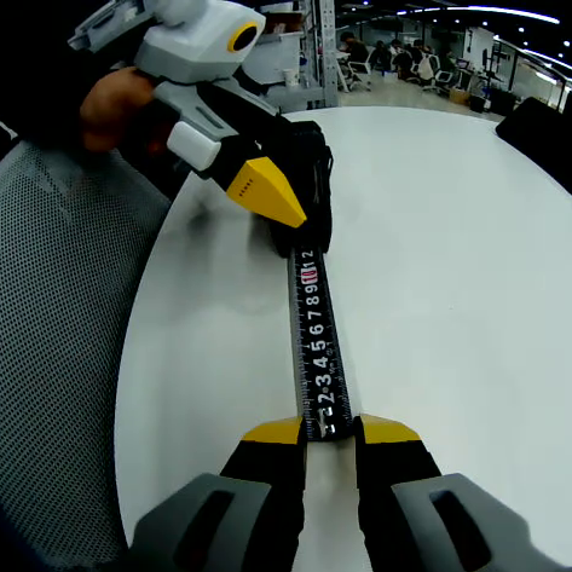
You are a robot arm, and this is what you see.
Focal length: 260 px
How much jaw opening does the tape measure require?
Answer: roughly 2.3 cm
